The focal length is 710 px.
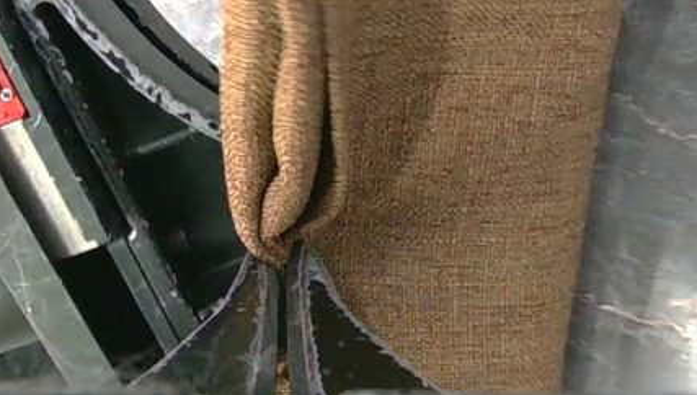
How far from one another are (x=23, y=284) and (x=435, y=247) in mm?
82

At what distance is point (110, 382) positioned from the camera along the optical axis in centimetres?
14.1

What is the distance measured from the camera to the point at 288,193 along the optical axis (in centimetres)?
12.8

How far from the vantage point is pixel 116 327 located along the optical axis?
144 mm

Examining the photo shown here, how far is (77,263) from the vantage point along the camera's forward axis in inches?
5.39

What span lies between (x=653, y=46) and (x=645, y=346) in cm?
6.6

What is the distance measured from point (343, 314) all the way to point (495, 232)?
5.5 cm

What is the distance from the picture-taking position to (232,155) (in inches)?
4.99

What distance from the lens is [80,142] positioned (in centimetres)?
13.0

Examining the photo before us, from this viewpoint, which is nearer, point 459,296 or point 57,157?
point 57,157

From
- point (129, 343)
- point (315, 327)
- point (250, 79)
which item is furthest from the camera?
point (129, 343)

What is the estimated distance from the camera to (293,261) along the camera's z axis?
0.132m

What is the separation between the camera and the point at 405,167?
14.1 cm

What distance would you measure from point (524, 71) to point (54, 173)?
0.295 feet

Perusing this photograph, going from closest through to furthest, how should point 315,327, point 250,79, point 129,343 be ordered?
point 315,327
point 250,79
point 129,343

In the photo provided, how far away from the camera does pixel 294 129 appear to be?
12.4 cm

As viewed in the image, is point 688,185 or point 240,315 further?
point 688,185

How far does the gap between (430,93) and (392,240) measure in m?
0.031

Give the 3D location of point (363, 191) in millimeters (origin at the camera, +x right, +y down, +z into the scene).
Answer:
(3, -1, 142)

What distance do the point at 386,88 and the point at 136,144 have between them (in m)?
0.052

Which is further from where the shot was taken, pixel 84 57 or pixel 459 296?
pixel 459 296

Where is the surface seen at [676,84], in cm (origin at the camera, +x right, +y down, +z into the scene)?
(6.8, -2.4, 15.2)

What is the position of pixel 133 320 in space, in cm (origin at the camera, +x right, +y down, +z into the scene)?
(-4.6, 2.6, 14.8)
